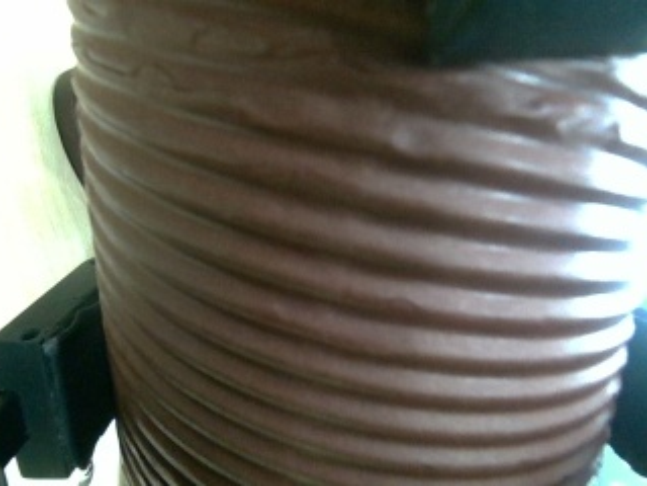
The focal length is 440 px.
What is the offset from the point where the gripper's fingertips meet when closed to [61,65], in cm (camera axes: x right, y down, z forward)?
(-16.3, -11.7, 14.6)

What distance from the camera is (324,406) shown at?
49mm

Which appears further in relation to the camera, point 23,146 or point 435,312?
point 23,146

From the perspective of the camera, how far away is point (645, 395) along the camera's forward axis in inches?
2.72

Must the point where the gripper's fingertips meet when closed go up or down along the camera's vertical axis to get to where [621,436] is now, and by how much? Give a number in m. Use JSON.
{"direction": "down", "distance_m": 0.023}

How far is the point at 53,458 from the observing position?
2.48 inches

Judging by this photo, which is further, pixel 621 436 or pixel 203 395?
pixel 621 436

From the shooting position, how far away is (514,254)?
48mm

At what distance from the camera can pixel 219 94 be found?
1.73 inches

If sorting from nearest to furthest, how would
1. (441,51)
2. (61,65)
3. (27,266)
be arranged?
1. (441,51)
2. (27,266)
3. (61,65)

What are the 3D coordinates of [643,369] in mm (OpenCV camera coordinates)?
(49, 19, 69)

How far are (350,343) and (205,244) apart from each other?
0.063 ft

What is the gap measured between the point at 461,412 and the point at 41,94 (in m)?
0.262

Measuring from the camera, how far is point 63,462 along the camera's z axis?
0.063 meters

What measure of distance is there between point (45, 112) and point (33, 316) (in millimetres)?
207

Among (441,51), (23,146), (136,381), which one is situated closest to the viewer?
(441,51)

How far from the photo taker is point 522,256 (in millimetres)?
48

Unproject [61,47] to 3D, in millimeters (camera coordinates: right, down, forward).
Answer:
(-165, -123, 266)

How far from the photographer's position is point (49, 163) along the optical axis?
0.699 feet

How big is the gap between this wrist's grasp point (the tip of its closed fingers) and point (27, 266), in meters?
0.141

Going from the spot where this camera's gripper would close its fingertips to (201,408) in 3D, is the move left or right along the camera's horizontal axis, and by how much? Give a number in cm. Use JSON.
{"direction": "left", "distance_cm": 1.8}

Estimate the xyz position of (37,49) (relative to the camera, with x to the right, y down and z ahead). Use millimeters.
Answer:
(-162, -109, 238)

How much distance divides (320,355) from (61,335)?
0.132ft

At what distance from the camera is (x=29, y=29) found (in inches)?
9.29

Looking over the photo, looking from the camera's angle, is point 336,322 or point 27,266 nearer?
point 336,322

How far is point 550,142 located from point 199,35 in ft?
0.121

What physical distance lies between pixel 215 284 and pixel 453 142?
0.095 feet
